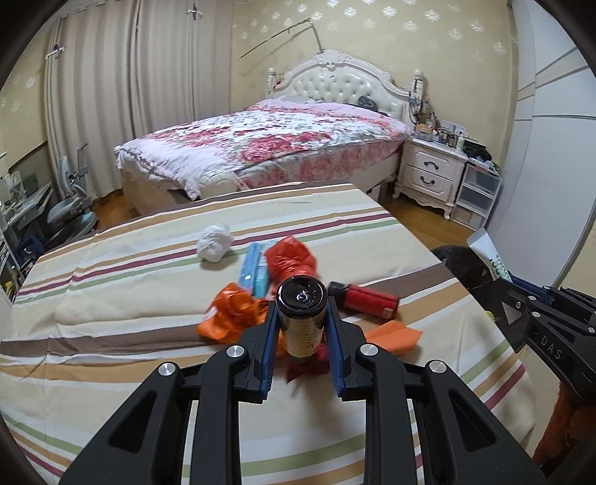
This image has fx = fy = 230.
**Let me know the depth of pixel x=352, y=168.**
1.05 metres.

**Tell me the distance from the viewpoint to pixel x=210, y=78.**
2.17 metres.

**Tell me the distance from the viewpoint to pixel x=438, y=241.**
1.37 metres.

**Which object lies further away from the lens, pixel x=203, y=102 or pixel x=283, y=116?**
Pixel x=203, y=102.

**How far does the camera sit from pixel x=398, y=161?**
1.64 metres.

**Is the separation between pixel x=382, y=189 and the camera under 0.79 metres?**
Nope.

